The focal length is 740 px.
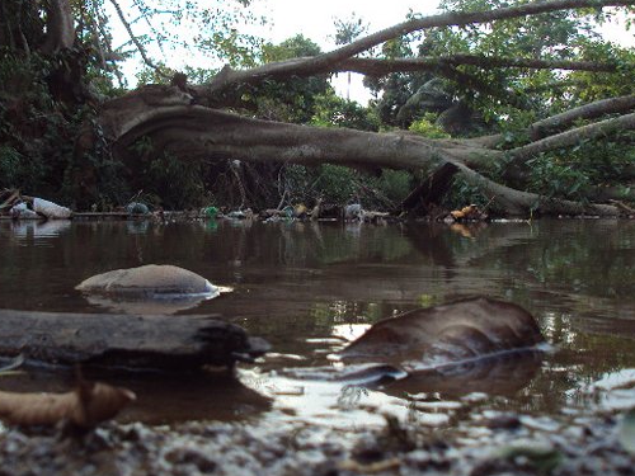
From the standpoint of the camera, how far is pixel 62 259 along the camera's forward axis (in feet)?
12.4

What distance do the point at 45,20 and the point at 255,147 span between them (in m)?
4.24

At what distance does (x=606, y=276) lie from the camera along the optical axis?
3244 mm

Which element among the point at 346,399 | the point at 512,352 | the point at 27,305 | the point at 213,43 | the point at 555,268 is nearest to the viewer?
the point at 346,399

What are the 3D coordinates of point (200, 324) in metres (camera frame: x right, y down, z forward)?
(-0.22, 0.16, 1.41)

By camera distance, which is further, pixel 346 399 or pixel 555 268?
pixel 555 268

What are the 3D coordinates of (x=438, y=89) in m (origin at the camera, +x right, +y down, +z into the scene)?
(4.41, -5.41, 26.93)

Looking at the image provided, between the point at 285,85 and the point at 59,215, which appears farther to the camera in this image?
the point at 285,85

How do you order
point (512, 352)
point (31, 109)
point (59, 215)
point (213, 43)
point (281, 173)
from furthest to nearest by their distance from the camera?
point (213, 43) → point (281, 173) → point (31, 109) → point (59, 215) → point (512, 352)

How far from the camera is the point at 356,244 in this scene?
5.39 metres

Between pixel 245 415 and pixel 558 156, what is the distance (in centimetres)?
951

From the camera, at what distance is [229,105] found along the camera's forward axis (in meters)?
12.7

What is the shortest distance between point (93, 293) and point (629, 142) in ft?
30.9

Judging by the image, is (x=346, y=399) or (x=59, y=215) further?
(x=59, y=215)

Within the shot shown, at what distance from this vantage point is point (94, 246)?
15.3 feet

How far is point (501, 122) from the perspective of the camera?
38.3 ft

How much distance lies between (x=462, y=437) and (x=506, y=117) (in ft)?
38.8

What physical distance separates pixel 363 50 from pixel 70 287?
9661 millimetres

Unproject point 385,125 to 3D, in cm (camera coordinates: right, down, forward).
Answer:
(247, -412, 2691)

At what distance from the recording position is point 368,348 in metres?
1.59

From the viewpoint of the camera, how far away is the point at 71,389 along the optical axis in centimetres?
132

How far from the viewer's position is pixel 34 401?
1.07 m

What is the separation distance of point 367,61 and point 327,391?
36.6ft
